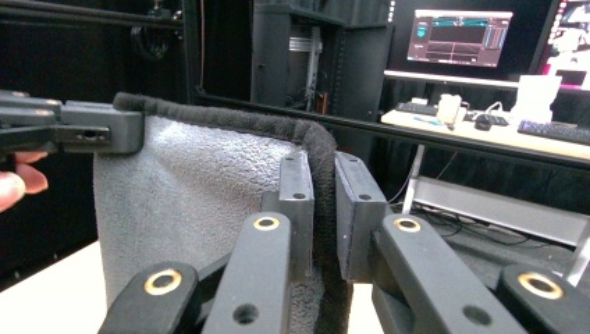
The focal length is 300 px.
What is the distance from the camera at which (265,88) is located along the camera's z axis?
5.021 feet

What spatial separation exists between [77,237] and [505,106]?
204.6 centimetres

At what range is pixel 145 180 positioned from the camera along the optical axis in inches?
6.67

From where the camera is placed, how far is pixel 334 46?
6.140 feet

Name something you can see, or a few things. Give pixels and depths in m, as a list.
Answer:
- dark hem (320,183): 0.096 m
- towel (195,202): 0.137 m

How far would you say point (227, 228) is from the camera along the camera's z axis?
0.121m

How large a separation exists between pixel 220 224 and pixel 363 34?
166.2cm

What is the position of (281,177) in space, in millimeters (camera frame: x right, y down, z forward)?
(-4, 3, 85)

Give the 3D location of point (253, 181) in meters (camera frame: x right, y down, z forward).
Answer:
(-0.014, 0.005, 0.107)

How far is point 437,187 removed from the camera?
5.022 ft

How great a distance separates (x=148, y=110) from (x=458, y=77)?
4.849 feet

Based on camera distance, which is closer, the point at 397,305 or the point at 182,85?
the point at 397,305

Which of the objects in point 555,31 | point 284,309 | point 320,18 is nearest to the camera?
point 284,309

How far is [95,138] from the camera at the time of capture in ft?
0.544

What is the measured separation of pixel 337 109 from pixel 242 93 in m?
0.629

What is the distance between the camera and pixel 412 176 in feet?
5.041

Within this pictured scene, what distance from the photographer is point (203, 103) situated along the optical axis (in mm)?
1417

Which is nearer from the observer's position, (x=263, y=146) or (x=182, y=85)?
(x=263, y=146)
